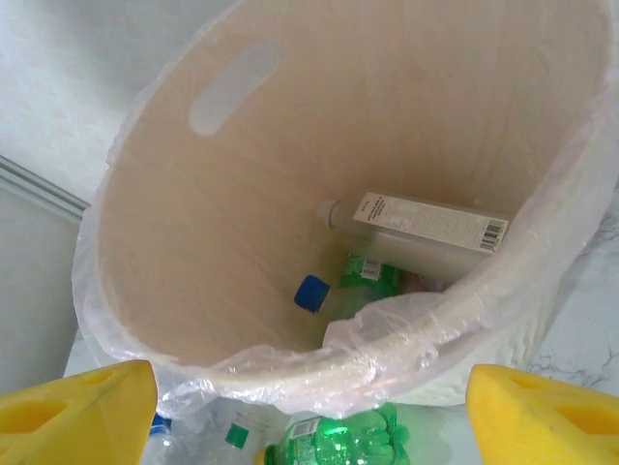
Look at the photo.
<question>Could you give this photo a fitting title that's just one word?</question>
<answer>Bottles</answer>
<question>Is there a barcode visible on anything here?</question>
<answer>Yes, there is.</answer>
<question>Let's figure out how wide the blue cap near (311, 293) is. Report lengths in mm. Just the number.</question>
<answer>28</answer>
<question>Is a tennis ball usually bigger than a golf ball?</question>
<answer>Yes, a tennis ball is noticeably bigger than a golf ball.</answer>
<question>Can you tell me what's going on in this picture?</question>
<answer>Two yellow gripper fingers frame a cream-coloured bin lined with a clear plastic bag, with plastic bottles inside it and more lying in front of it.</answer>
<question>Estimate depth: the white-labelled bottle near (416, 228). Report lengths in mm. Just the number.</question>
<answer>322</answer>
